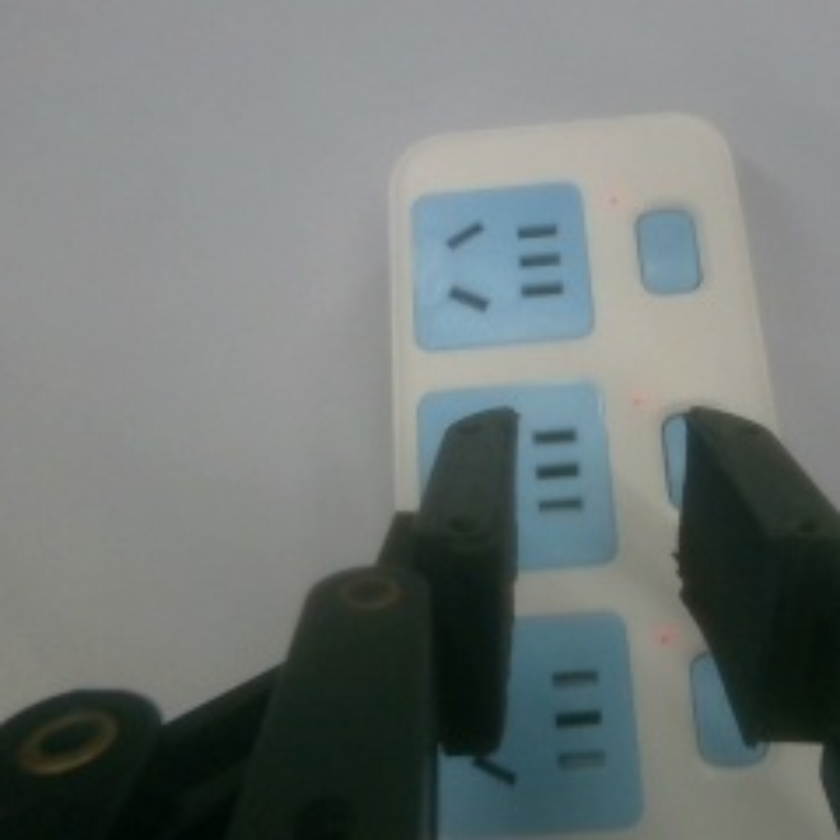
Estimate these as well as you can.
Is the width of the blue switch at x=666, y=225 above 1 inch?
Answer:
No.
